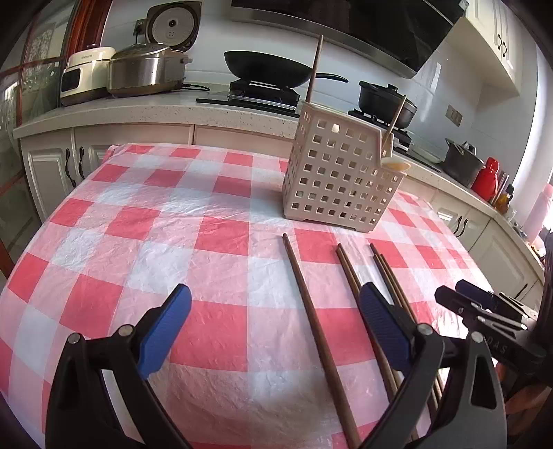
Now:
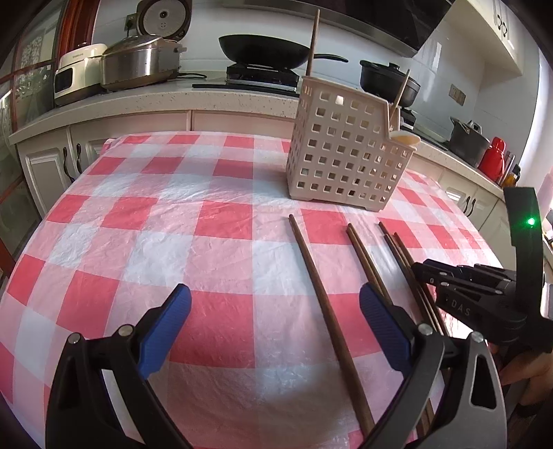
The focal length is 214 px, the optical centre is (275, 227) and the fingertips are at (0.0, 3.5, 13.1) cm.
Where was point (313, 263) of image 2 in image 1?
[303, 279]
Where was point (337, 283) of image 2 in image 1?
[325, 299]
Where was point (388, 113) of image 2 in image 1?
[380, 141]
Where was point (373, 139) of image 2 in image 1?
[365, 165]
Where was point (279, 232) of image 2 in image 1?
[273, 249]
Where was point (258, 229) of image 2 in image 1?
[254, 246]
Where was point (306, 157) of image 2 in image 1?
[301, 180]
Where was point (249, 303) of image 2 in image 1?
[243, 313]
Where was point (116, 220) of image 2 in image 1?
[120, 229]
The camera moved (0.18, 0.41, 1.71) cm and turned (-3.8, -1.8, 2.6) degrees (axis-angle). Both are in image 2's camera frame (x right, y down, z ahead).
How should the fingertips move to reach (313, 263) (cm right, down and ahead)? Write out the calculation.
Match in image 1: (303, 279)
Lens distortion: small
Corrected for the turn = (303, 279) rotated by (3.8, 1.8, -2.6) degrees = (311, 263)
Shift in x = 311 - 313 = -2 px, too small to triangulate
Estimated depth ≈ 18.7 cm
Right of the camera = (x - centre x) * depth / focal length = (313 - 275) * 18.7 / 214 = 3.3 cm
Down from the camera = (y - centre y) * depth / focal length = (263 - 227) * 18.7 / 214 = 3.1 cm
Offset = (right, down, depth) - fingertips = (3.3, 3.1, 18.7) - (0.0, 3.5, 13.1) = (3.3, -0.4, 5.6) cm
Would closing now pinch that exact spot? no
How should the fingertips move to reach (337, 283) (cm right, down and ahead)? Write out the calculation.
Match in image 1: (325, 299)
Lens distortion: small
Corrected for the turn = (325, 299) rotated by (3.8, 1.8, -2.6) degrees = (334, 282)
Shift in x = 334 - 337 = -3 px, too small to triangulate
Estimated depth ≈ 17.8 cm
Right of the camera ≈ 5.5 cm
Down from the camera ≈ 5.0 cm
Offset = (right, down, depth) - fingertips = (5.5, 5.0, 17.8) - (0.0, 3.5, 13.1) = (5.5, 1.5, 4.7) cm
Would closing now pinch that exact spot? no
